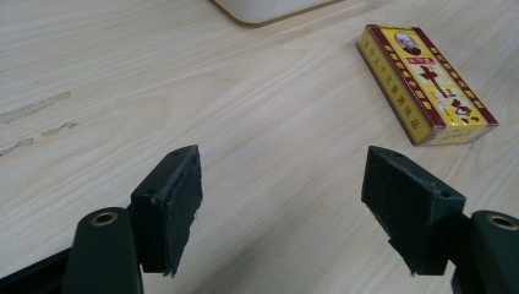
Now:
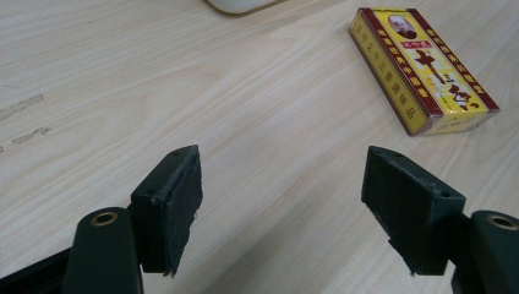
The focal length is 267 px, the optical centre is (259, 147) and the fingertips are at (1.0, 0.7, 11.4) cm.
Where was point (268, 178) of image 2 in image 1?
[281, 178]
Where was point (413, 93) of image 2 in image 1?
[417, 105]
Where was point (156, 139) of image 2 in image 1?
[176, 137]
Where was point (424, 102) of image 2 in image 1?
[428, 114]
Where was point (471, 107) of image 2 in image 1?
[472, 120]
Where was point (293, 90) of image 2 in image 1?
[304, 97]
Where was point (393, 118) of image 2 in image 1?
[398, 128]
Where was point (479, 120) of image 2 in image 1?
[479, 133]
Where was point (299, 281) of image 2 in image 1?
[307, 278]
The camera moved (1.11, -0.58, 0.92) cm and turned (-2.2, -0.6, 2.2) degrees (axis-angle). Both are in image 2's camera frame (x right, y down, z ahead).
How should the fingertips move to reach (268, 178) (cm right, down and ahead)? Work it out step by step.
Match in image 1: (281, 178)
Lens distortion: small
Without the rotation = (281, 178) rotated by (2.2, 0.6, -2.2) degrees = (285, 167)
Disparity in x = 285 - 268 = 17 px
Pixels from centre = 285 - 259 = 26 px
Depth = (focal length * move right - pixels from centre * move ahead) / disparity = (267 * 1.11 - 26 * 0.92) / 17 = (296.37 - 23.92) / 17 = 272.45 / 17 = 16.0 cm
Right of the camera = (x - centre x) * depth / focal length = (268 - 259) * 16.0 / 267 = 0.5 cm
Down from the camera = (y - centre y) * depth / focal length = (178 - 147) * 16.0 / 267 = 1.9 cm
Offset = (right, down, depth) - fingertips = (0.5, 1.9, 16.0) - (1.0, 0.7, 11.4) = (-0.5, 1.2, 4.6) cm
If I closed now, would that point be between the fingertips? no
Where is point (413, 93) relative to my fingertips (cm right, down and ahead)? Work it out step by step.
Match in image 1: (417, 105)
Lens distortion: small
Without the rotation = (417, 105) rotated by (2.2, 0.6, -2.2) degrees = (420, 88)
Disparity in x = 420 - 413 = 7 px, too small to triangulate
Depth by eye ~ 18.1 cm
Right of the camera = (x - centre x) * depth / focal length = (413 - 259) * 18.1 / 267 = 10.4 cm
Down from the camera = (y - centre y) * depth / focal length = (93 - 147) * 18.1 / 267 = -3.7 cm
Offset = (right, down, depth) - fingertips = (10.4, -3.7, 18.1) - (1.0, 0.7, 11.4) = (9.4, -4.4, 6.7) cm
If I closed now, would that point be between the fingertips? no
